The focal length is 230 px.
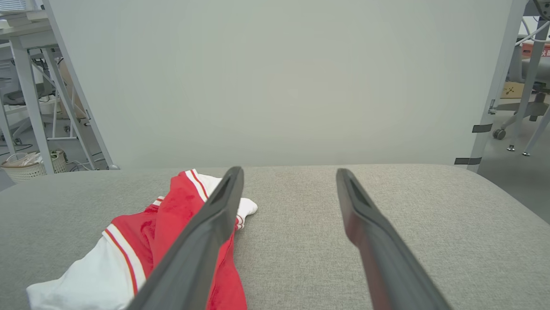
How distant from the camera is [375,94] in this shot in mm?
582

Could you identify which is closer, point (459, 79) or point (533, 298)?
point (533, 298)

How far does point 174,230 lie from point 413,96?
23.49 inches

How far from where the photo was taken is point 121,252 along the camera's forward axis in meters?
0.284

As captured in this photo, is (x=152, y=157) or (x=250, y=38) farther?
(x=152, y=157)

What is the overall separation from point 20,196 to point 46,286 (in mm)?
364

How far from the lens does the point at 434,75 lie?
1.758 feet

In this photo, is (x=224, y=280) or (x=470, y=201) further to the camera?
(x=470, y=201)

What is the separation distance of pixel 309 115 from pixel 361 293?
0.482m

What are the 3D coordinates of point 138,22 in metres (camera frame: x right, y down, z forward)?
(-0.369, -0.358, 0.623)

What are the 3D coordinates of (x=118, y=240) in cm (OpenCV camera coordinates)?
(-20.2, 11.1, 30.2)

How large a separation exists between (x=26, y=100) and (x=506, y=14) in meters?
1.709

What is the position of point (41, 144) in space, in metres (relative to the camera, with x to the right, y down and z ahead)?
(-1.114, -0.052, 1.096)

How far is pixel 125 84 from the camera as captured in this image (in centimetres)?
72.0

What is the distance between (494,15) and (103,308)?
812 millimetres

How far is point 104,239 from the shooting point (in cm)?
31.1

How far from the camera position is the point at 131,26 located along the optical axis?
2.072 ft

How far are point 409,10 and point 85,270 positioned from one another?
28.31 inches

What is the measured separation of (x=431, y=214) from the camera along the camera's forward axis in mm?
325

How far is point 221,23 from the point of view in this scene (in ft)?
1.906

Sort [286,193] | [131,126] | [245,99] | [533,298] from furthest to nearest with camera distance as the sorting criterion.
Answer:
1. [131,126]
2. [245,99]
3. [286,193]
4. [533,298]

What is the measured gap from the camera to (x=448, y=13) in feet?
1.559

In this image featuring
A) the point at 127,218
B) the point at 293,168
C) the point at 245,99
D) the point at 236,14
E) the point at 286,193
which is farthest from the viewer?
the point at 245,99
